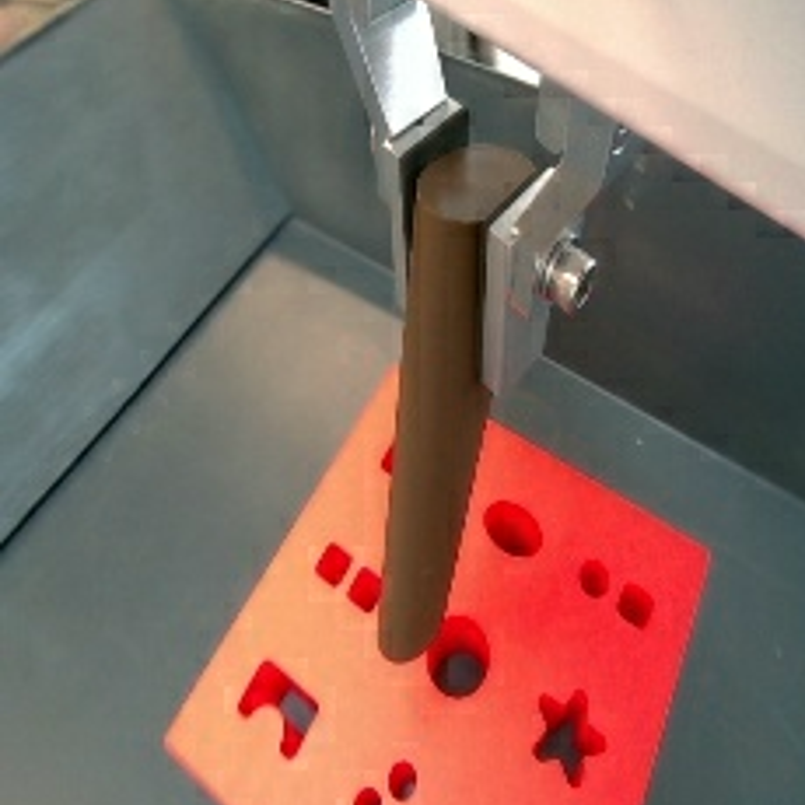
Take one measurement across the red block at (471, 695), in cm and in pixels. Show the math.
Real size ≈ 23.0 cm
Edges: (264, 574), (645, 796)
Size in the image = √((645 − 264)² + (796 − 574)²) = 441 px
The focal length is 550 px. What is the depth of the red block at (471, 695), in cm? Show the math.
Depth = focal length × real size / size in the image = 550 × 23.0 / 441 = 28.7 cm
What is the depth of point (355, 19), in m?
0.108
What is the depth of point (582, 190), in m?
0.105
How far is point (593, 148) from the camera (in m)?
0.099
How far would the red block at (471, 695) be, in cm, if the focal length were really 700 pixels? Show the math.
Depth = focal length × real size / size in the image = 700 × 23.0 / 441 = 36.5 cm
